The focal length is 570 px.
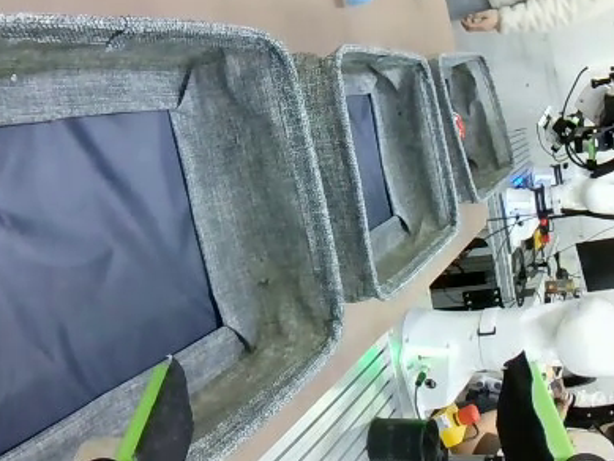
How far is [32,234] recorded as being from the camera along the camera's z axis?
0.933ft

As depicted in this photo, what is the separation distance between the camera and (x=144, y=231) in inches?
14.06

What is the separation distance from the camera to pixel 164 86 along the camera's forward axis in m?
0.376

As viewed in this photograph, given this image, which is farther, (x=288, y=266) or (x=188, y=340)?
(x=288, y=266)

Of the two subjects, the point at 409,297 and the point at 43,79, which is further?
the point at 409,297

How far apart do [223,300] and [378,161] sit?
0.343m

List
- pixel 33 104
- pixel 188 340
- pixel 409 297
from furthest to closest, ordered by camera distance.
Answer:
pixel 409 297 > pixel 188 340 > pixel 33 104

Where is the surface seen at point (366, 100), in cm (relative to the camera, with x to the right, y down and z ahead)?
(7.2, -15.6, 67.1)

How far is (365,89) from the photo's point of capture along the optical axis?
669 mm

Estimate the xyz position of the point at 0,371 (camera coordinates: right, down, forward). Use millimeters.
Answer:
(-156, 72, 257)

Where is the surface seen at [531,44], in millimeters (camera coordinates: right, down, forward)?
(1404, -1161, 3275)

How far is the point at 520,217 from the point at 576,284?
3.291 feet

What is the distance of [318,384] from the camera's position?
52.5cm

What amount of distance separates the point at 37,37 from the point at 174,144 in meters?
0.174

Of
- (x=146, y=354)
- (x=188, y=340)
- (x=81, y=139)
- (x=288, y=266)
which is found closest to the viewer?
(x=81, y=139)

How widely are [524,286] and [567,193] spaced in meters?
0.444

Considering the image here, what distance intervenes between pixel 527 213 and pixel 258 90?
1.887 meters

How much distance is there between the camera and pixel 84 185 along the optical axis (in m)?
0.319

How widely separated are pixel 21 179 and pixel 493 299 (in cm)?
204.2

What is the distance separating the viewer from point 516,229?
81.29 inches

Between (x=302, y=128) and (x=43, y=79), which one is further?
(x=302, y=128)

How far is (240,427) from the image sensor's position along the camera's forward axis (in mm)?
301

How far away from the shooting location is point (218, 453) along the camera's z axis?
0.916 ft
